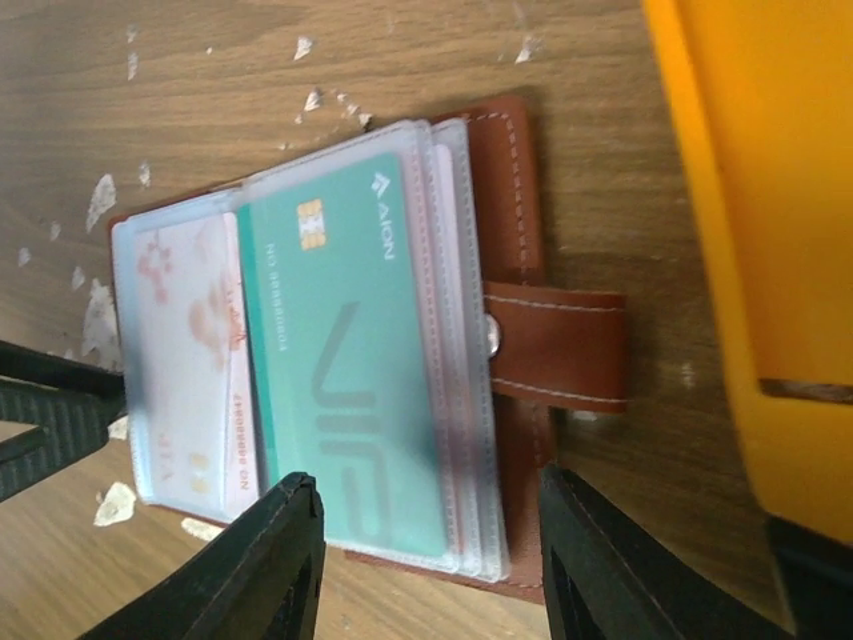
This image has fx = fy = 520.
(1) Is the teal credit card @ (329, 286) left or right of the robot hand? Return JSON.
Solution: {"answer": "left"}
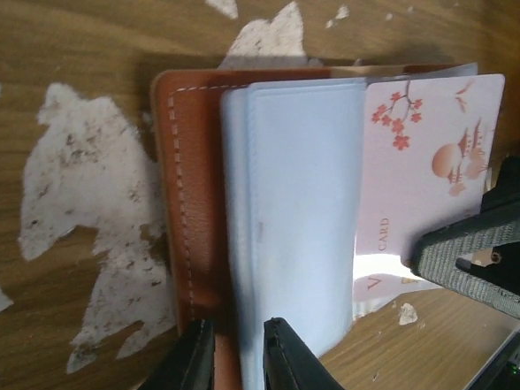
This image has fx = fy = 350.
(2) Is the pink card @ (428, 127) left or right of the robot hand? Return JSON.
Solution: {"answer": "right"}
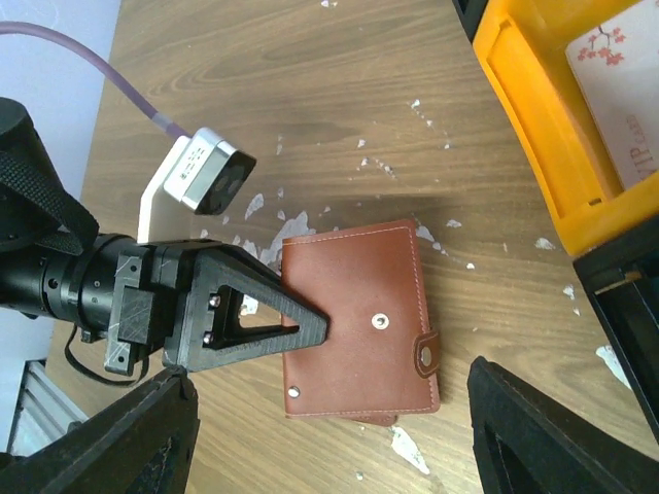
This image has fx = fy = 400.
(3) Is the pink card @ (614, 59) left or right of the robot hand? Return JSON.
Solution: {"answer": "right"}
